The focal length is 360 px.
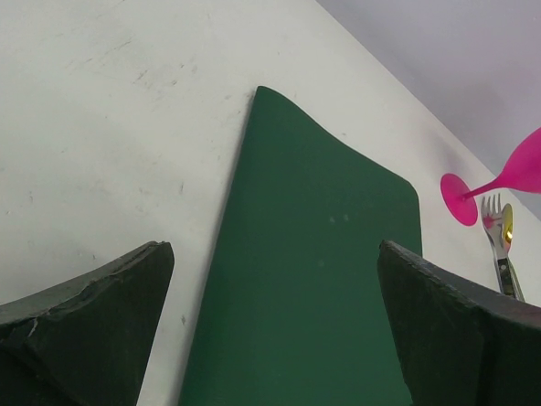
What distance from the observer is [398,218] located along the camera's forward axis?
375 millimetres

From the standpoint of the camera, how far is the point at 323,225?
1.025ft

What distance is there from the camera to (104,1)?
0.285m

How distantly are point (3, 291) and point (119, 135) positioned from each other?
0.385 feet

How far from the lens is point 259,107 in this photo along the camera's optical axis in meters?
0.323

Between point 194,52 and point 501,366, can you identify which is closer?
point 501,366

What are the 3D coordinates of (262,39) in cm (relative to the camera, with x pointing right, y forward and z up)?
(-0.8, 37.3, 17.0)

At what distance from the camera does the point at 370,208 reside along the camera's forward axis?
355 millimetres

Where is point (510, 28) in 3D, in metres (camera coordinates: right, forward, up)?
(0.290, 0.430, 0.211)

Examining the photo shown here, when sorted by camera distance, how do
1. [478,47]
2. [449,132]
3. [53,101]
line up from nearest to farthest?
[53,101], [478,47], [449,132]

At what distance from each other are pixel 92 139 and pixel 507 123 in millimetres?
545

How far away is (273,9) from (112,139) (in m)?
0.264

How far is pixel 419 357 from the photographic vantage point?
10.6 centimetres

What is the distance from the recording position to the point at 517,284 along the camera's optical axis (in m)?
0.450

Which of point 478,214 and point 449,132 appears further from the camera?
point 449,132

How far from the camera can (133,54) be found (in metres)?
0.280

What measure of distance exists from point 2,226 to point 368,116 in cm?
36.9

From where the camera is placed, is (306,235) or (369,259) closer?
(306,235)

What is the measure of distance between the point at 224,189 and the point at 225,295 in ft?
0.266

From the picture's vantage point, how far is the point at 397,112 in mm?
467

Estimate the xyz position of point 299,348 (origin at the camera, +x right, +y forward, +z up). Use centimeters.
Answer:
(2.1, 25.4, -10.4)

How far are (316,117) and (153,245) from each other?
273 millimetres

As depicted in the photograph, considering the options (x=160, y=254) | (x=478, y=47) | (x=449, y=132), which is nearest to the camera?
(x=160, y=254)
